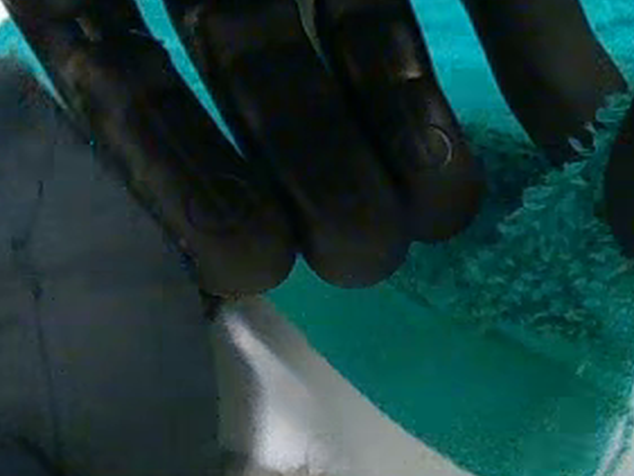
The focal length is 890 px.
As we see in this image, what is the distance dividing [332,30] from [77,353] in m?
0.095

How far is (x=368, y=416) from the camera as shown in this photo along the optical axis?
0.193 metres

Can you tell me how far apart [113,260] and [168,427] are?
0.043m

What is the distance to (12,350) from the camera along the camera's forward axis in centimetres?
19.3

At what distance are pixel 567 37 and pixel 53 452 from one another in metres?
0.126

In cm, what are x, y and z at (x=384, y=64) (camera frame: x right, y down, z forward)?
(1.0, -2.6, 13.5)

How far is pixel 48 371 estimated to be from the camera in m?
0.191

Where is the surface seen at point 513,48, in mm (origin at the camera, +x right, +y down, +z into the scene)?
(33, -32, 150)

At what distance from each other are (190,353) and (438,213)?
0.274 feet

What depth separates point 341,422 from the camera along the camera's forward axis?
195mm

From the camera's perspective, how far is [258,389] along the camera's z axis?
0.212 m

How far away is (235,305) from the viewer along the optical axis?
0.232m

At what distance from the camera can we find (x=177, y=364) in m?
0.195

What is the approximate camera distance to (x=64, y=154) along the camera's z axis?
239 millimetres

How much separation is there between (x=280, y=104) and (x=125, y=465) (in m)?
0.096

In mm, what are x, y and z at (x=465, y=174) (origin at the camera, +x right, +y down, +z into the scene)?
(23, -10, 133)

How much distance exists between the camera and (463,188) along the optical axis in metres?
0.133
